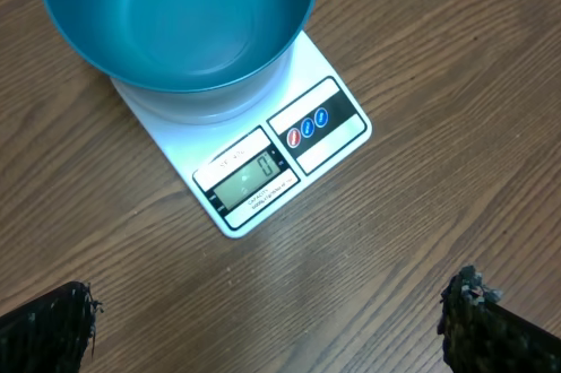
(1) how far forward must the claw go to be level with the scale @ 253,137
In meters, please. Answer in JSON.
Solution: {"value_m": 0.202}
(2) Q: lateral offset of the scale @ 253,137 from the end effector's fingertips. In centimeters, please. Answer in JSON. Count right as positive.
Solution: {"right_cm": -1.4}
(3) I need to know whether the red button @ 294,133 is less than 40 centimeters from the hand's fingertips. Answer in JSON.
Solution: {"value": true}
